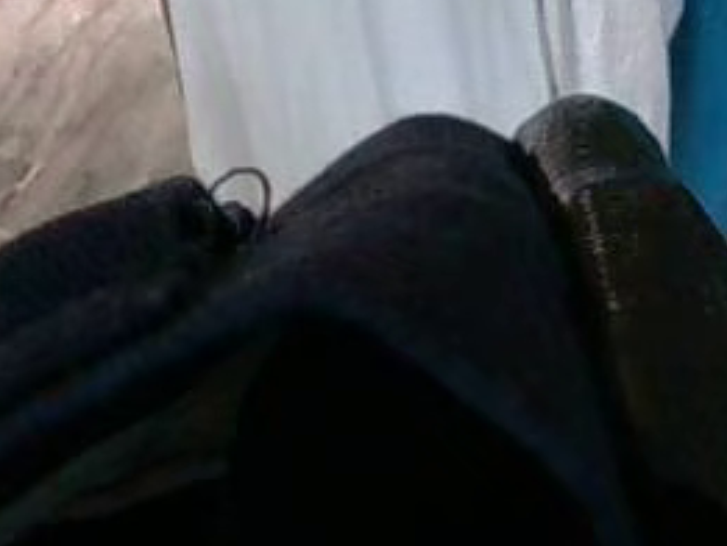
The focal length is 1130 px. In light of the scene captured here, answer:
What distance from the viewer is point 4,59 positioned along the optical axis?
141.9cm

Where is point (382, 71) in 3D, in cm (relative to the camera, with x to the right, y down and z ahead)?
(1.2, -12.5, 68.9)

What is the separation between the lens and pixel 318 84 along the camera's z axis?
75.3 cm

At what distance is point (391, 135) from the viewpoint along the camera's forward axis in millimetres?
82

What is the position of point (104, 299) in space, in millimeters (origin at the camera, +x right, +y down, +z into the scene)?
(-15, 1, 68)

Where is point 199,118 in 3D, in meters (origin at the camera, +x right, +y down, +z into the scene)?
(-0.128, -0.122, 0.882)

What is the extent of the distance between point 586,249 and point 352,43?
25.22 inches

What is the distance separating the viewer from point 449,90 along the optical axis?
64.8cm

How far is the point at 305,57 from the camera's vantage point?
0.748 metres

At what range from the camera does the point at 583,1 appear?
526 millimetres

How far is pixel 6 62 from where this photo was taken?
55.67 inches

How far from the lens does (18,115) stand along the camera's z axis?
134.9cm

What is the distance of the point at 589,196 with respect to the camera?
0.250ft
